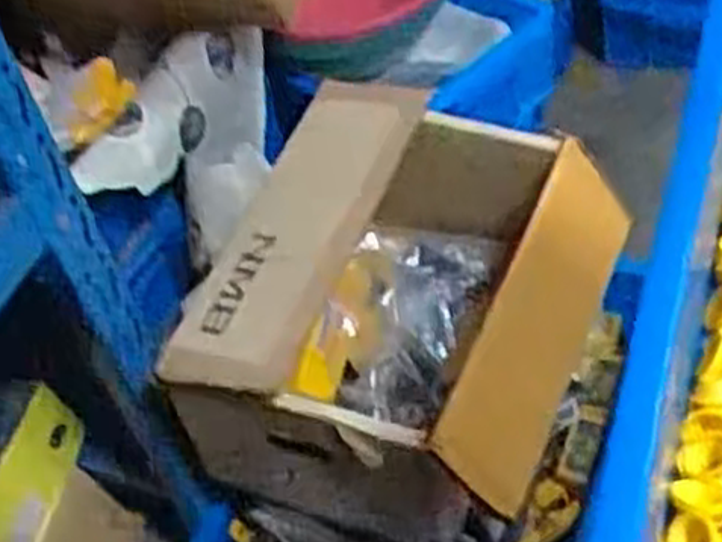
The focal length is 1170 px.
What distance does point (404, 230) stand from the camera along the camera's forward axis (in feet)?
3.383

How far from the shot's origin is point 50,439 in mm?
1088

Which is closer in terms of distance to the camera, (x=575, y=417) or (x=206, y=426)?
(x=206, y=426)

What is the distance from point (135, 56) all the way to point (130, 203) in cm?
15.2

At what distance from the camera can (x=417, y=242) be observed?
101.6 centimetres

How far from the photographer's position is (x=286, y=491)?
95.5cm

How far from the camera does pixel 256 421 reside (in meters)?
0.882

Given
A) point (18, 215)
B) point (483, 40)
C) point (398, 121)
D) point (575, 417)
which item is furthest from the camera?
point (483, 40)

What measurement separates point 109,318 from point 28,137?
0.181 metres

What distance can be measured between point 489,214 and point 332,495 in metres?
0.281

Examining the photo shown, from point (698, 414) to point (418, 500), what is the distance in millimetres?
439

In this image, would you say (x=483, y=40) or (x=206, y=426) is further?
(x=483, y=40)

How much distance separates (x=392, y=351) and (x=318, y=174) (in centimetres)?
16.0

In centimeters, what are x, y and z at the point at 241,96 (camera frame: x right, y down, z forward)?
(-10.5, -15.4, 103.6)

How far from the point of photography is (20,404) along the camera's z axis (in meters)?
1.071

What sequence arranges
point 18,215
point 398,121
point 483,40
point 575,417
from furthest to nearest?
point 483,40, point 575,417, point 398,121, point 18,215

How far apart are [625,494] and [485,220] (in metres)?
0.654

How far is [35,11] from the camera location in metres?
1.099

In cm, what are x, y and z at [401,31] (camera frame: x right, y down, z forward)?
(4.0, -23.2, 113.0)

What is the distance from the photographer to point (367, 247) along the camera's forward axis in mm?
1005

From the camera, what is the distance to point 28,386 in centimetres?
105.6

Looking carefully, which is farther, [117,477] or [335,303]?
[117,477]

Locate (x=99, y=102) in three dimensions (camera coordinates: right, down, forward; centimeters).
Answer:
(-20.9, -13.5, 94.2)
